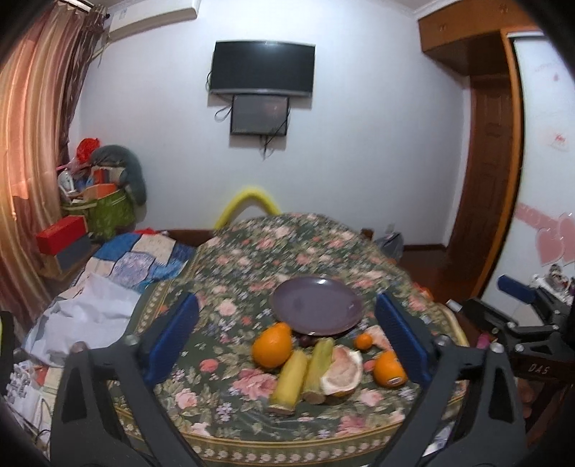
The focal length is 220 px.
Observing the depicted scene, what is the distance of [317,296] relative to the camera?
47.6cm

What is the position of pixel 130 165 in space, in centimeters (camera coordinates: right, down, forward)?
(-115.1, -48.7, 126.8)

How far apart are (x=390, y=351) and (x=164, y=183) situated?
1737mm

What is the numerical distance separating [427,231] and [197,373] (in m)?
2.405

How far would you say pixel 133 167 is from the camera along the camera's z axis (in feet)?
4.233

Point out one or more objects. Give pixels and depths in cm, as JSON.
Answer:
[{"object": "small mandarin", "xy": [363, 341], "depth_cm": 32.7}, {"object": "stickered orange", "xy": [388, 368], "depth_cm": 25.2}, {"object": "purple plate", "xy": [316, 305], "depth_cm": 44.8}, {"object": "large orange", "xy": [271, 346], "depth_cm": 28.5}, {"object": "worktop", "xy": [251, 251], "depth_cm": 73.5}]

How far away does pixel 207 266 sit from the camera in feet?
2.151

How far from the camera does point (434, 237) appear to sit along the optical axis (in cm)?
207.5

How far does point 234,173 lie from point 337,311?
136.5 centimetres

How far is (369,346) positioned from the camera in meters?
0.324

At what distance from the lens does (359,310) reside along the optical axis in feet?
1.368

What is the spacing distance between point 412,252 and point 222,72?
236.0 cm

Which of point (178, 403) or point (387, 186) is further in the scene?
point (387, 186)

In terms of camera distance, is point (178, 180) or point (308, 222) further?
point (178, 180)

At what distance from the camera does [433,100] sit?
1.472 m

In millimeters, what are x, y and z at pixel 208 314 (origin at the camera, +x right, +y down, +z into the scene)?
(-151, 159, 382)

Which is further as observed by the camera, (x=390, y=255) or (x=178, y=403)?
(x=390, y=255)

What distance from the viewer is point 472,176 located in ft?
5.232
